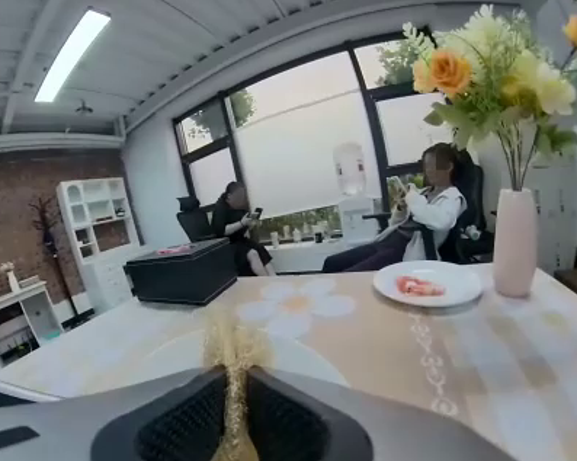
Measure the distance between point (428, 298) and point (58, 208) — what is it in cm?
356.9

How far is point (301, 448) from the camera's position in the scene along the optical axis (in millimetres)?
59

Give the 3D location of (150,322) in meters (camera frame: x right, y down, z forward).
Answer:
(-0.227, 0.151, 0.297)

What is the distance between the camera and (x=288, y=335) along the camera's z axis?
0.774ft

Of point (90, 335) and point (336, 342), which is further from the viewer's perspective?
point (90, 335)

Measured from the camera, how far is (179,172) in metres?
2.91

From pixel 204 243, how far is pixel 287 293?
194mm

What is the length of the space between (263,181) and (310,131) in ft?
2.64

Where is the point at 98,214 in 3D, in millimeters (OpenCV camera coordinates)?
(-2662, -317, 2407)

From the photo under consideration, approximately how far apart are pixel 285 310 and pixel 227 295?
13.6 cm

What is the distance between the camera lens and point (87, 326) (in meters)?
0.29

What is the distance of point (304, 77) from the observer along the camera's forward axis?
2393 millimetres

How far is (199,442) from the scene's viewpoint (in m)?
0.07

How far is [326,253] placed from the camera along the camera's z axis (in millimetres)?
2412

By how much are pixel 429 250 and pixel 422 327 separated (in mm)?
1071

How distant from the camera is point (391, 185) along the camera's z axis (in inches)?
91.07

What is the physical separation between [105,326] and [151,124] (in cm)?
345.3

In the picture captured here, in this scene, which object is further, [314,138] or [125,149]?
[125,149]

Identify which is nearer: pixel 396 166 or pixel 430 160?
pixel 430 160

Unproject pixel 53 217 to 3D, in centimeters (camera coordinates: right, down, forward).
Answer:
(-296.0, -29.0, 183.9)

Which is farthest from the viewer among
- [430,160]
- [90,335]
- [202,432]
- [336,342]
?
[430,160]

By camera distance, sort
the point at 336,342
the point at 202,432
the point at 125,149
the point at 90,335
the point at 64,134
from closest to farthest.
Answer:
the point at 202,432 → the point at 336,342 → the point at 90,335 → the point at 64,134 → the point at 125,149

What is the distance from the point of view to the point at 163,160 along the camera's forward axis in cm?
279.3
